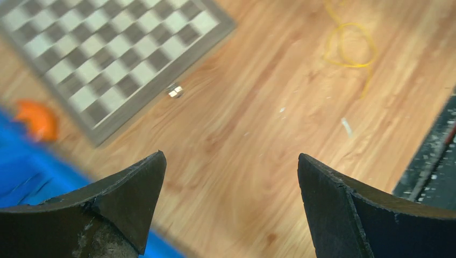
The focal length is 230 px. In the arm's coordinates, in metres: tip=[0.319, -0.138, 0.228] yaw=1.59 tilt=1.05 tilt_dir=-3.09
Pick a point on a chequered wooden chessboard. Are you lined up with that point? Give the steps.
Chequered wooden chessboard: at (100, 45)
Where the gripper would land if it went straight down: (238, 164)
Error right in the picture: about -0.217 m
Error up in the picture: about 0.182 m
Picture right, in the arm's axes = (cos(yaw), sin(yaw)) = (cos(1.59), sin(1.59)) = (-0.019, 1.000)
Picture up, in the arm's axes = (-sin(yaw), cos(yaw)) = (-1.000, -0.019)
Move = error right * picture right + error up * picture up = -0.217 * (-0.019, 1.000) + 0.182 * (-1.000, -0.019) = (-0.178, -0.220) m
Target = tip + move = (0.319, -0.138) + (-0.178, -0.220) = (0.141, -0.358) m
Length of the move = sqrt((-0.178)^2 + (-0.220)^2) = 0.283 m
Lined up (within 0.02 m)? 0.283 >= 0.02, so no
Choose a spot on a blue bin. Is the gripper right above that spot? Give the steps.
Blue bin: at (38, 177)
Where the gripper would land if it went straight down: (238, 164)
Error right in the picture: about -0.300 m
Error up in the picture: about -0.022 m
Picture right, in the arm's axes = (cos(yaw), sin(yaw)) = (cos(1.59), sin(1.59)) = (-0.019, 1.000)
Picture up, in the arm's axes = (-sin(yaw), cos(yaw)) = (-1.000, -0.019)
Move = error right * picture right + error up * picture up = -0.300 * (-0.019, 1.000) + (-0.022) * (-1.000, -0.019) = (0.028, -0.300) m
Target = tip + move = (0.319, -0.138) + (0.028, -0.300) = (0.347, -0.438) m
Length of the move = sqrt(0.028^2 + (-0.300)^2) = 0.301 m
Lined up (within 0.02 m)? 0.301 >= 0.02, so no
